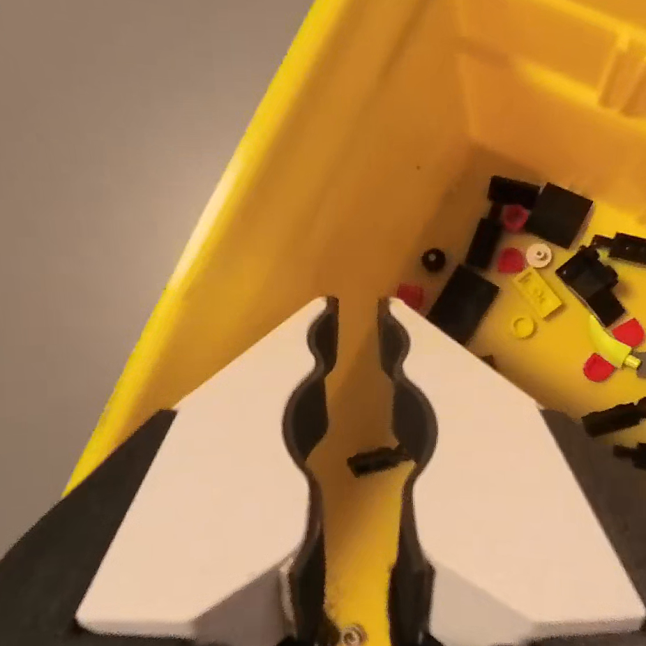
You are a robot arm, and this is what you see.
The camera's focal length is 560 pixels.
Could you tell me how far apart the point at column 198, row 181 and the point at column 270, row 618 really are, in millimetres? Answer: roughly 192 mm
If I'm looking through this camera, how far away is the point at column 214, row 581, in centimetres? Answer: About 6.7 cm.
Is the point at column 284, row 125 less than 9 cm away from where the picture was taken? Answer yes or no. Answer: No
